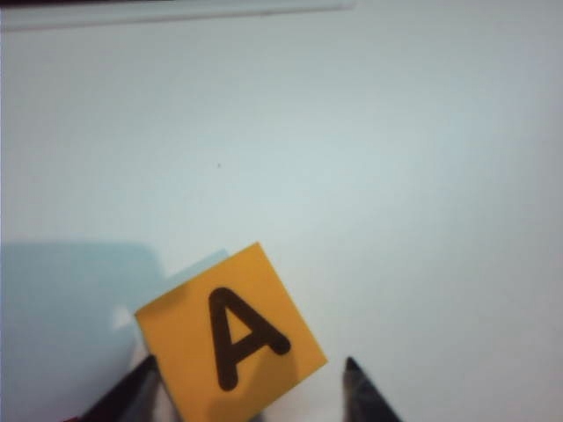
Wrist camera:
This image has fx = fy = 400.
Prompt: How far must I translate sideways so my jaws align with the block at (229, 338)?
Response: left by 0.4in

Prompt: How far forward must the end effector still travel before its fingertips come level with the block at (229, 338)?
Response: 1.1in

